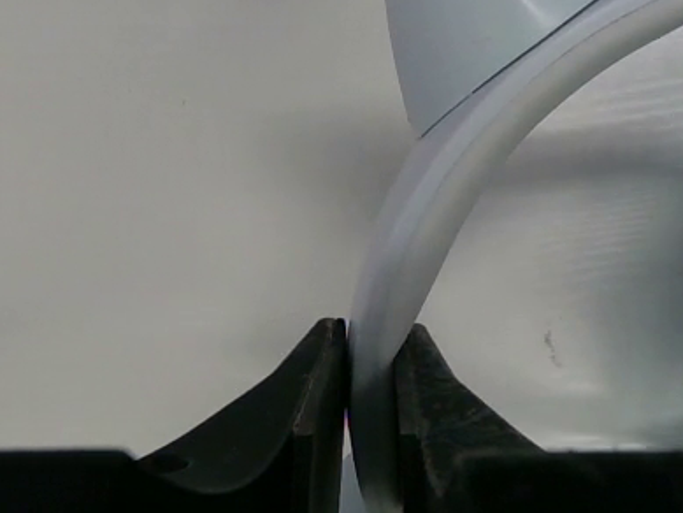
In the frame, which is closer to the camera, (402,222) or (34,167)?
(402,222)

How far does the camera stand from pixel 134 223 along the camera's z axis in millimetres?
268

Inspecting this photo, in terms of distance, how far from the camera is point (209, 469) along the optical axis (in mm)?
73

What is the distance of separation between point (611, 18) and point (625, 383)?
167mm

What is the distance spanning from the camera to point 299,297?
0.26 m

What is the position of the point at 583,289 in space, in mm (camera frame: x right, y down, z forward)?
(86, 12, 237)

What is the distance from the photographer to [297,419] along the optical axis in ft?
0.30

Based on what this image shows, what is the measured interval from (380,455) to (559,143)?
148mm

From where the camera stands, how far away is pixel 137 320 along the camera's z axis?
273 millimetres

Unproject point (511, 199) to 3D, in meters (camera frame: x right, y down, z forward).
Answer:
(0.060, -0.020, 0.238)

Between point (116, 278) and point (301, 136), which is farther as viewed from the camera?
point (116, 278)

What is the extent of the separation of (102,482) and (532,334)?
221 millimetres

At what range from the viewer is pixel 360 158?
0.25 m

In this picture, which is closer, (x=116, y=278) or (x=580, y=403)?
(x=580, y=403)

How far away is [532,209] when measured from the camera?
0.24m

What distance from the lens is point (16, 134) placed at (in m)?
0.27

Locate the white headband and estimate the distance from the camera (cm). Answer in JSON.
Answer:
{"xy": [402, 216], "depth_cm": 11.6}

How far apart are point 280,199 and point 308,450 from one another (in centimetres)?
17.6
